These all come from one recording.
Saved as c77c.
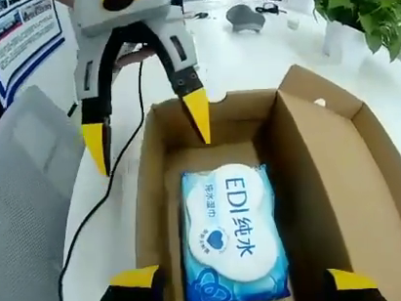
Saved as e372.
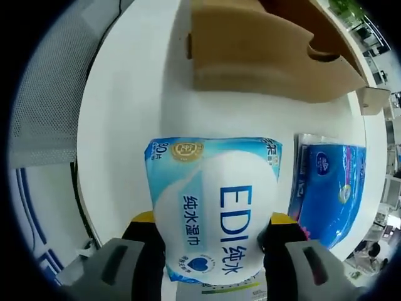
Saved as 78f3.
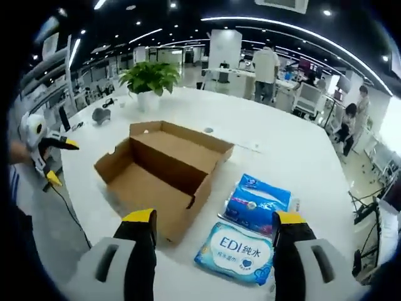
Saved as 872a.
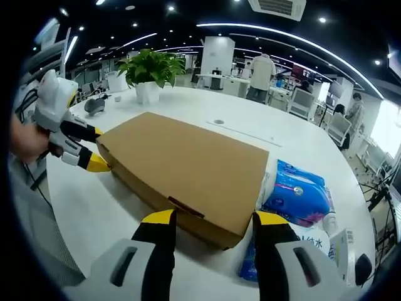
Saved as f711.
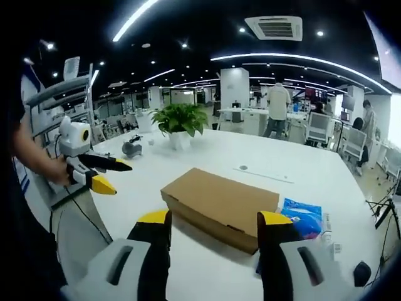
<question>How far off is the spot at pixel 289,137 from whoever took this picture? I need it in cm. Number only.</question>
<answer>274.8</answer>
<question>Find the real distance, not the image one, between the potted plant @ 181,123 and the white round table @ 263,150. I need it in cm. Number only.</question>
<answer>54.9</answer>
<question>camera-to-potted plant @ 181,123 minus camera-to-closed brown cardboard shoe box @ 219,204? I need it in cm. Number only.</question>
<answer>46.0</answer>
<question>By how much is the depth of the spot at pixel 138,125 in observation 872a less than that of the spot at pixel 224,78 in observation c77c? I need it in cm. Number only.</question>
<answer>19.3</answer>
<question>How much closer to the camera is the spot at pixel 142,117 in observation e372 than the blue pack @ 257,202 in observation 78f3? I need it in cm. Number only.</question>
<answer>13.5</answer>
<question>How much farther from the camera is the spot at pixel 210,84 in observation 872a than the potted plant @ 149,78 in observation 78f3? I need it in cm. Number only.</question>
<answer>397.2</answer>
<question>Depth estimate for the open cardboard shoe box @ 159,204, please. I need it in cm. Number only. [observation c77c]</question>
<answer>21.1</answer>
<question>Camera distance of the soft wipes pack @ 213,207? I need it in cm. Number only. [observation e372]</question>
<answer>6.6</answer>
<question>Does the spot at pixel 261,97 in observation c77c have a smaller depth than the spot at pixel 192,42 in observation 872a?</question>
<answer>yes</answer>
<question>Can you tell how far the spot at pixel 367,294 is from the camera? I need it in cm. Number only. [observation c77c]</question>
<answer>4.8</answer>
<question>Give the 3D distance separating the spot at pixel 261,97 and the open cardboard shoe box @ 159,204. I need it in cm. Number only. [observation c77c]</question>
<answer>16.7</answer>
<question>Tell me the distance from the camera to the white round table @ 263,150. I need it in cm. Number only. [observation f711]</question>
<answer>81.3</answer>
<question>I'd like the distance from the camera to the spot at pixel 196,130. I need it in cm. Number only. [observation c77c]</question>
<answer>17.7</answer>
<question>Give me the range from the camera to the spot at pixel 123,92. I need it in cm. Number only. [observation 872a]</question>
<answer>94.2</answer>
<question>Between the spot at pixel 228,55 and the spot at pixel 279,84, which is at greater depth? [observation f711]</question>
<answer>spot at pixel 228,55</answer>
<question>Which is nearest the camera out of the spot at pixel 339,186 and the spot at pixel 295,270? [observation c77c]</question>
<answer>spot at pixel 339,186</answer>
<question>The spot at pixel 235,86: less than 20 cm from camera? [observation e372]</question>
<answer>yes</answer>
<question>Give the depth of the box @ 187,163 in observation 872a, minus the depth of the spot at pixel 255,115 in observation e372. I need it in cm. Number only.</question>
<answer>3.3</answer>
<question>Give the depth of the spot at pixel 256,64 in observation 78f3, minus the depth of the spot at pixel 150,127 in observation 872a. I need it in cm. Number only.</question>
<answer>182.1</answer>
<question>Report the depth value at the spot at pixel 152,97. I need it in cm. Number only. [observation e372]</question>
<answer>11.6</answer>
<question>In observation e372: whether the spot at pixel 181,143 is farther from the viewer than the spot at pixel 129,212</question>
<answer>no</answer>
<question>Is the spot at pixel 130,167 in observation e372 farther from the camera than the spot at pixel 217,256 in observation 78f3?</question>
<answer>no</answer>
